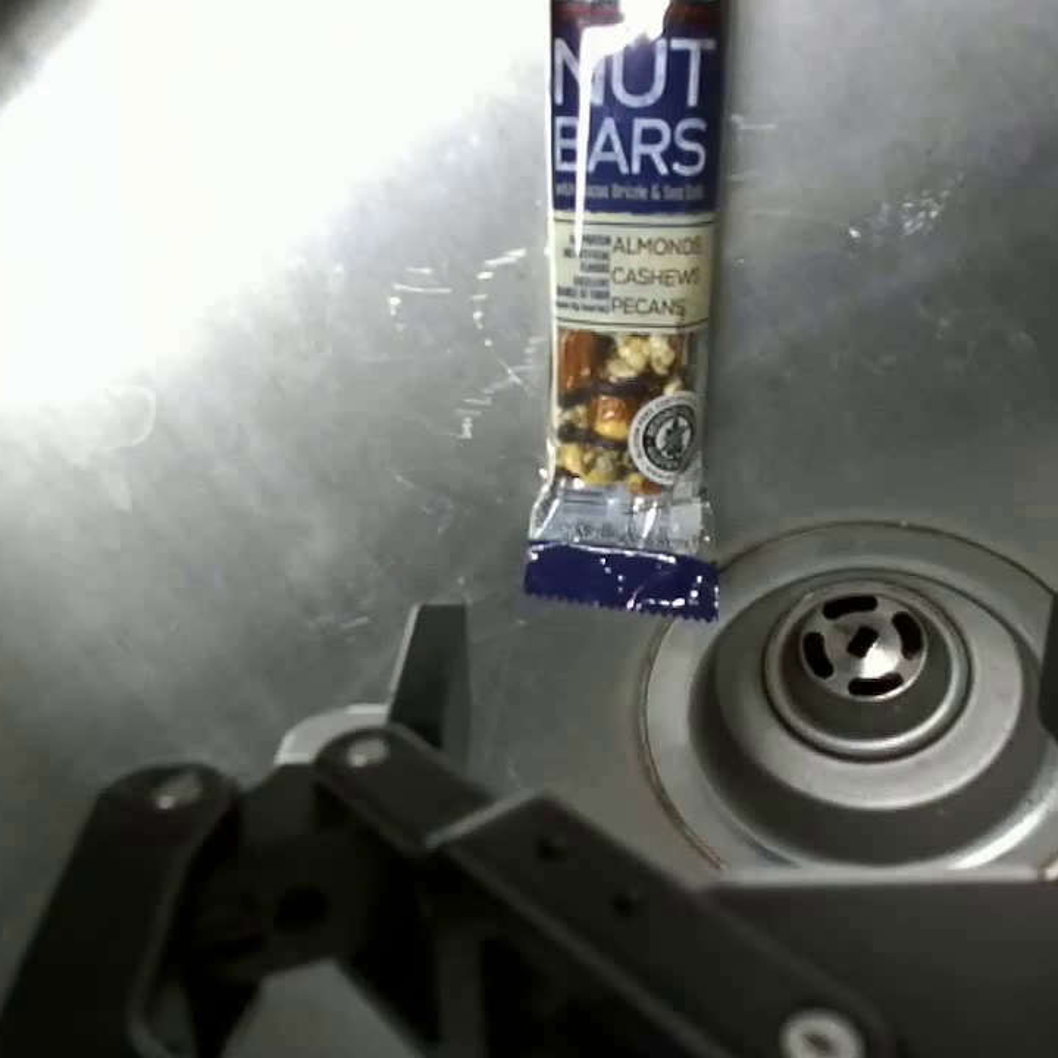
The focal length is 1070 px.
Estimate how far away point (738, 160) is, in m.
0.22
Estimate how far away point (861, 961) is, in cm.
8.4
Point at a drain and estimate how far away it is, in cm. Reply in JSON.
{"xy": [854, 751], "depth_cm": 28.4}
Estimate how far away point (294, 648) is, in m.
0.29
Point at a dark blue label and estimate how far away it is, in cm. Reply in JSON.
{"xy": [638, 144], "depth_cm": 21.5}
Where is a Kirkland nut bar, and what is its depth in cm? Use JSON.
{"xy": [619, 519], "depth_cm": 24.4}
